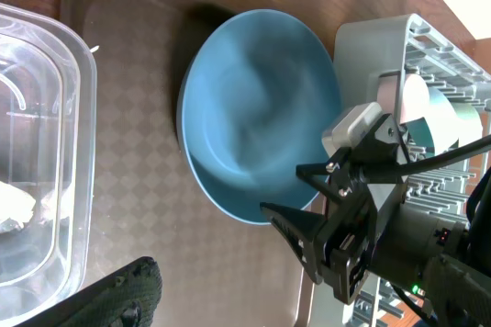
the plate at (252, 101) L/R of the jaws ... left
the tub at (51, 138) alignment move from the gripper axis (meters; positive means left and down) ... 0.164, 0.000
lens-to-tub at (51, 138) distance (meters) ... 0.203
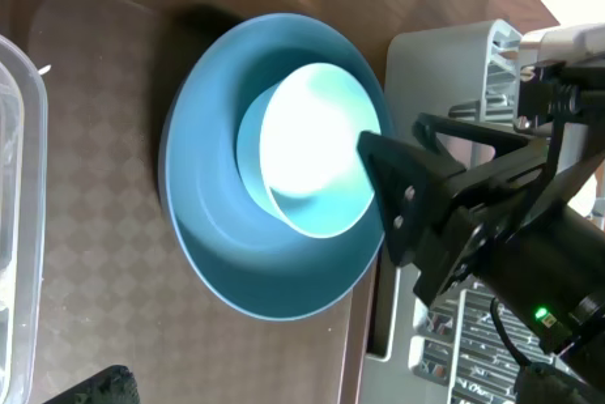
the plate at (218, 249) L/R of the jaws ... left
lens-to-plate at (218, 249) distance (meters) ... 0.302
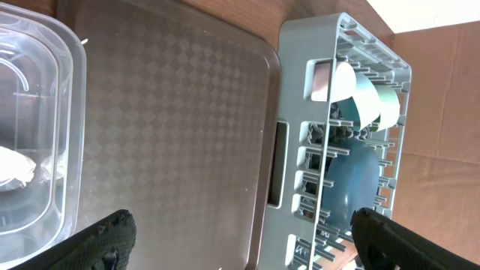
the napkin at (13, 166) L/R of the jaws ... left
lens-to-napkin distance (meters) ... 0.182
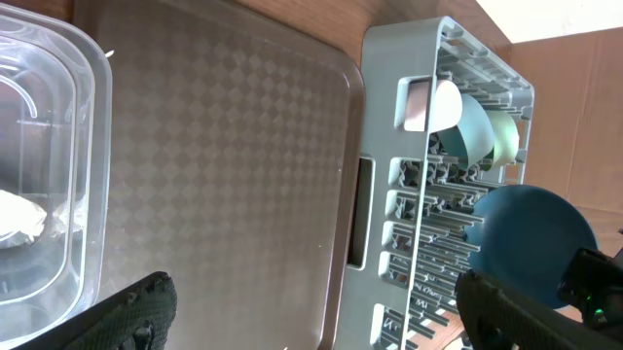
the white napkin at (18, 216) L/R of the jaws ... left
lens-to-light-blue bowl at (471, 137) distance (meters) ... 0.436
